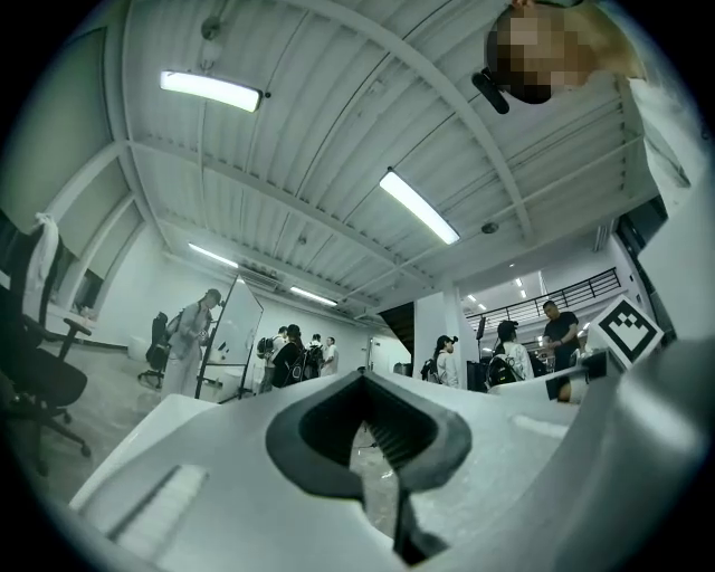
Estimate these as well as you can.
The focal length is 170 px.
**Question:** From the camera, how far is pixel (216, 260)?
[1] 18 feet
[2] 11 feet
[3] 32 feet
[4] 6 feet
**Answer:** [2]

**Question:** From the camera, how far is pixel (374, 210)?
[1] 7 feet
[2] 12 feet
[3] 20 feet
[4] 36 feet
**Answer:** [1]

**Question:** From the camera, how far is pixel (495, 245)?
[1] 2 feet
[2] 7 feet
[3] 3 feet
[4] 1 foot
**Answer:** [2]

**Question:** From the camera, how far is pixel (447, 146)?
[1] 4 feet
[2] 7 feet
**Answer:** [1]

**Question:** From the camera, how far is pixel (456, 231)?
[1] 3 feet
[2] 6 feet
[3] 1 foot
[4] 2 feet
**Answer:** [2]

